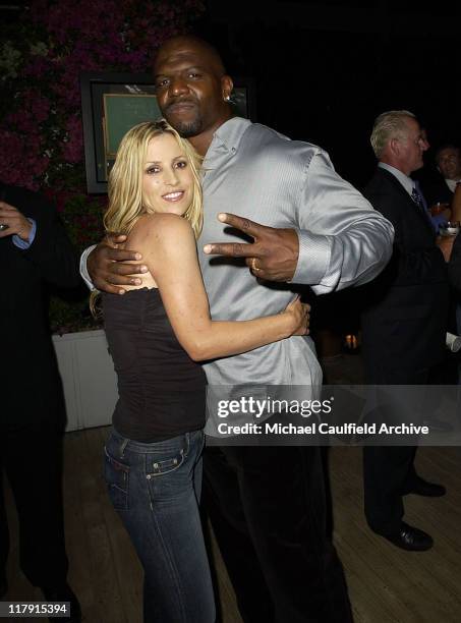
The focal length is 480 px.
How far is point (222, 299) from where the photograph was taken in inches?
60.8

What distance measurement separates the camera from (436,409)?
13.1 ft

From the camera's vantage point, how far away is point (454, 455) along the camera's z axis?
3463 mm

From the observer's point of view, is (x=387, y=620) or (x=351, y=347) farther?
(x=351, y=347)

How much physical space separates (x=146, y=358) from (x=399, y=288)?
158 centimetres

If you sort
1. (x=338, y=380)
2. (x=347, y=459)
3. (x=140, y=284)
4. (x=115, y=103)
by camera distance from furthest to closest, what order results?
(x=338, y=380) → (x=115, y=103) → (x=347, y=459) → (x=140, y=284)

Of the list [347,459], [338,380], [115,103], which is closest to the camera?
[347,459]

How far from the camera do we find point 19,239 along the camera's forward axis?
6.53 ft

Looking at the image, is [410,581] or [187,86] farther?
[410,581]

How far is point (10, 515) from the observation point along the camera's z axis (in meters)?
3.06

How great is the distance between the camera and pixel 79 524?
2.90 m

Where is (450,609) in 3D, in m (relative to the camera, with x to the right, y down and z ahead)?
(0.97, 1.32, 2.12)

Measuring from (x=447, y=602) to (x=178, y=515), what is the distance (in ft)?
5.05

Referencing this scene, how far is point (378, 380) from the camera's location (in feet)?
8.42

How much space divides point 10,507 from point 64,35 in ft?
12.2

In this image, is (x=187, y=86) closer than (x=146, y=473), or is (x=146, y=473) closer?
(x=146, y=473)

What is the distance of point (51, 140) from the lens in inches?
165

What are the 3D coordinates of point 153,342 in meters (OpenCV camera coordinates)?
(-0.22, 0.09, 1.38)

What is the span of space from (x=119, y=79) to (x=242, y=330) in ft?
11.5

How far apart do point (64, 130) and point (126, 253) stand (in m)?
3.35

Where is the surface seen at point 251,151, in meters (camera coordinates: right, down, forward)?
(0.07, -0.51, 1.52)

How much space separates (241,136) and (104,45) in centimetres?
326

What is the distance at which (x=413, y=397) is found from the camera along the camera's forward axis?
8.28ft
